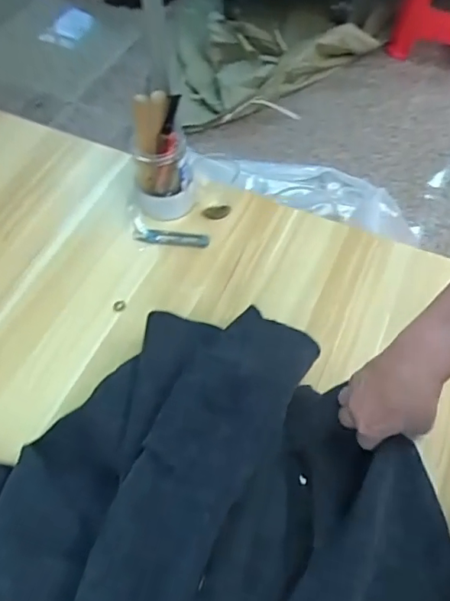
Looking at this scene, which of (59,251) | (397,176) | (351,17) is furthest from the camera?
(351,17)

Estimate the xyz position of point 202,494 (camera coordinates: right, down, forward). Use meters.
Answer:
(-0.020, 0.171, 0.449)

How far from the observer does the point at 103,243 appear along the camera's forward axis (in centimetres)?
67.5

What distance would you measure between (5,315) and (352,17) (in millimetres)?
2146

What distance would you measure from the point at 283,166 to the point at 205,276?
1.121 meters

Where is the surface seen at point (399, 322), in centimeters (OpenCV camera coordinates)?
(21.6, 2.7, 62.3)

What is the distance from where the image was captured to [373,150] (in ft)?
5.814

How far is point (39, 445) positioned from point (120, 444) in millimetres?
83

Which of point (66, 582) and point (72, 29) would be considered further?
point (72, 29)

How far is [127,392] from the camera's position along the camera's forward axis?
21.79 inches

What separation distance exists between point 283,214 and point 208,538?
44.7 centimetres

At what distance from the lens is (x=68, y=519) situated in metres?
0.463

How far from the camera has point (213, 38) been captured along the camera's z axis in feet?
6.102

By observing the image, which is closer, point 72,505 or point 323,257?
point 72,505

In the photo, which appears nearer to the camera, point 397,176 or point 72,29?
point 397,176

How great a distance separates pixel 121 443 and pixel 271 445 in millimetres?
160

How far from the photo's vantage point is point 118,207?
67.6cm

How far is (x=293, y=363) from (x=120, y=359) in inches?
8.63

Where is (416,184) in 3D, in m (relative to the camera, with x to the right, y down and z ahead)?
(0.639, -0.387, 1.677)

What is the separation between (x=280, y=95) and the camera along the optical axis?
6.011 ft

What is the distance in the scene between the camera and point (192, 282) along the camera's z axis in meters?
0.668

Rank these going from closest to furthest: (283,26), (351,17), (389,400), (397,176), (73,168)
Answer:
(389,400) < (73,168) < (397,176) < (283,26) < (351,17)

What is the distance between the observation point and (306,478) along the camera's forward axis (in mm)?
504
